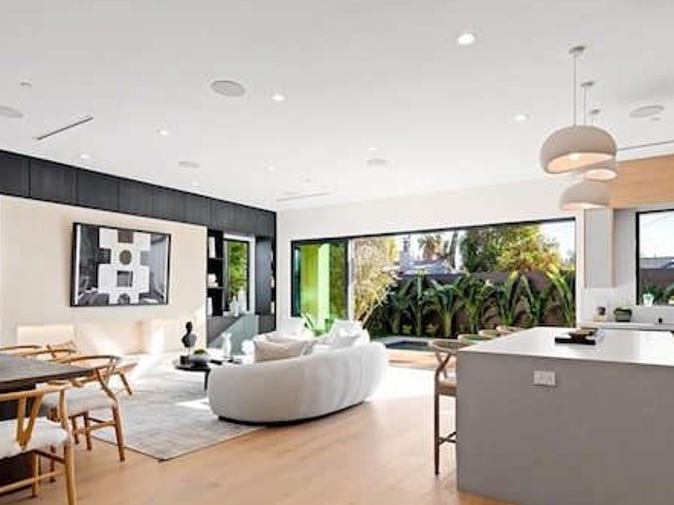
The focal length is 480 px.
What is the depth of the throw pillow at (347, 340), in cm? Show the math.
Edges: (332, 341), (361, 337)
True size ≈ 34.0 cm
Size in the image = √((361 - 332)² + (341 - 337)²) = 29 px
Depth = focal length × true size / size in the image = 480 × 34.0 / 29 = 562.8 cm
